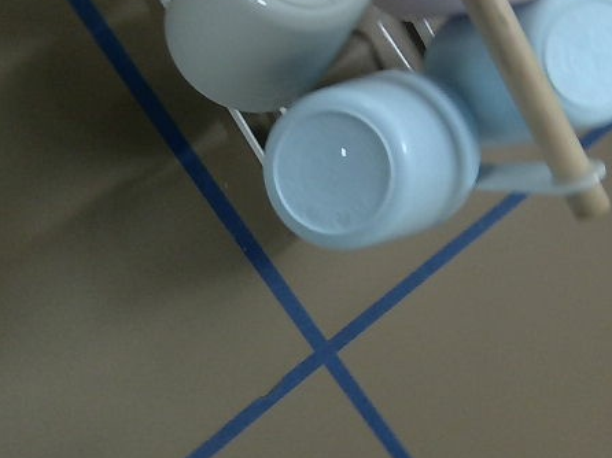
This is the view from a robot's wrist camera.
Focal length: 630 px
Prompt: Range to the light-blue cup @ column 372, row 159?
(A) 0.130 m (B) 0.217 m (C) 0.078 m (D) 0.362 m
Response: B

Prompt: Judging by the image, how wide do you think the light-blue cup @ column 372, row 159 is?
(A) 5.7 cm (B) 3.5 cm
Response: A

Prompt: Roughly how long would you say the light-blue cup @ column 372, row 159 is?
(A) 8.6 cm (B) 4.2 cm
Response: A

